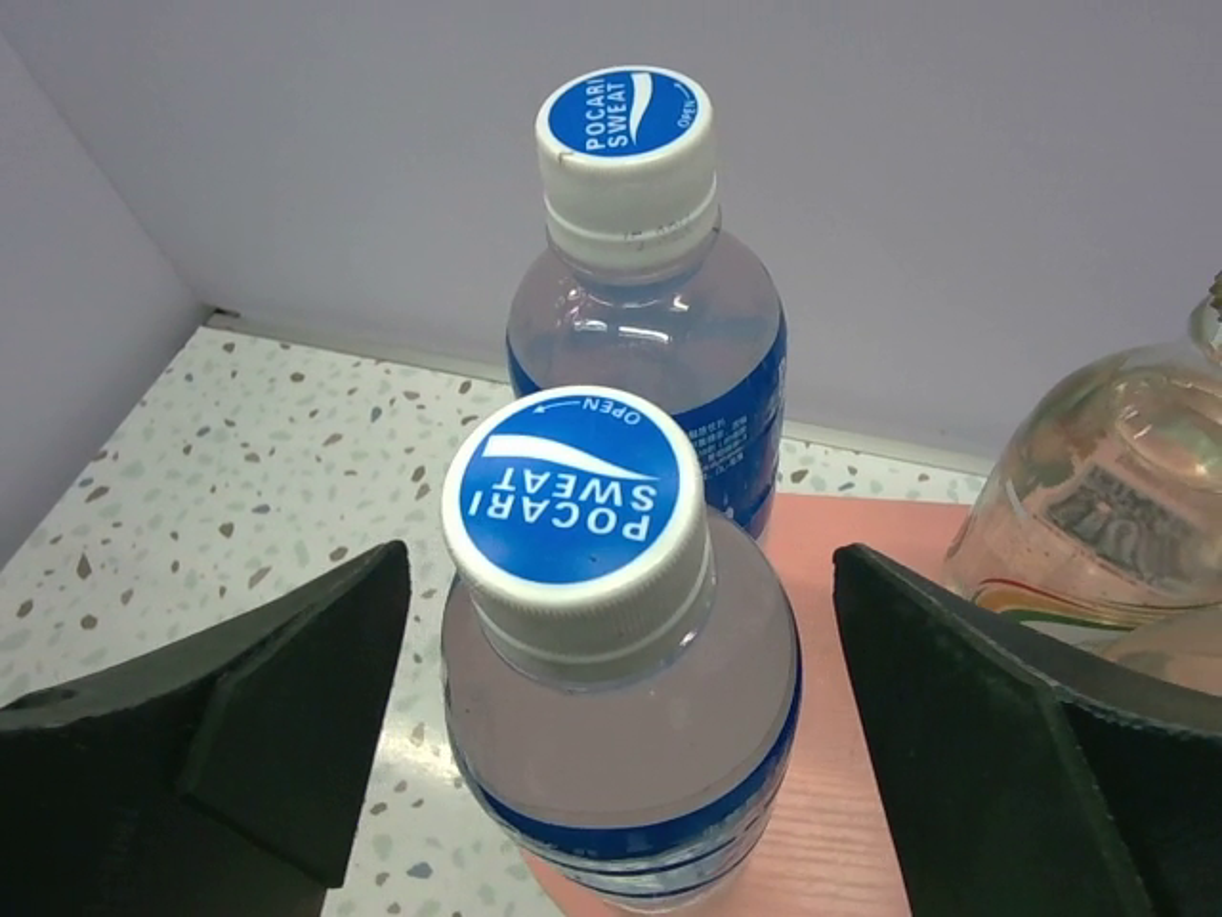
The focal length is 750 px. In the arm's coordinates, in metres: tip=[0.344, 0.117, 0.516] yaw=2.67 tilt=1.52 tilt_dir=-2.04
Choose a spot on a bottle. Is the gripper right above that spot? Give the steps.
Bottle: at (621, 702)
Where the gripper would land: (690, 899)
Offset right in the image ≈ 0.003 m
Offset up in the image ≈ -0.040 m (measured in the arm's xy plane; from this camera angle, the point appears above the landing spot)
Image right, in the arm's axes = (cos(yaw), sin(yaw)) = (cos(2.67), sin(2.67)) = (-0.891, 0.454)
Image up, in the arm's axes = (-sin(yaw), cos(yaw)) = (-0.454, -0.891)
Move = offset right × image right + offset up × image up = 0.003 × (-0.891, 0.454) + (-0.040) × (-0.454, -0.891) = (0.015, 0.037) m
Goal = tip + move = (0.344, 0.117) + (0.015, 0.037) = (0.359, 0.154) m
Length of the move = √(0.015² + 0.037²) = 0.040 m
Lined up (within 0.02 m)? 0.040 ≥ 0.02, so no
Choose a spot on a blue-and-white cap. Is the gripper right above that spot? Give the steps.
Blue-and-white cap: at (575, 526)
Where the gripper would land: (690, 899)
Offset right in the image ≈ 0.002 m
Offset up in the image ≈ -0.032 m (measured in the arm's xy plane; from this camera angle, the point appears above the landing spot)
Image right, in the arm's axes = (cos(yaw), sin(yaw)) = (cos(2.67), sin(2.67)) = (-0.891, 0.454)
Image up, in the arm's axes = (-sin(yaw), cos(yaw)) = (-0.454, -0.891)
Move = offset right × image right + offset up × image up = 0.002 × (-0.891, 0.454) + (-0.032) × (-0.454, -0.891) = (0.013, 0.029) m
Goal = tip + move = (0.344, 0.117) + (0.013, 0.029) = (0.357, 0.146) m
Length of the move = √(0.013² + 0.029²) = 0.032 m
Lined up (within 0.02 m)? 0.032 ≥ 0.02, so no
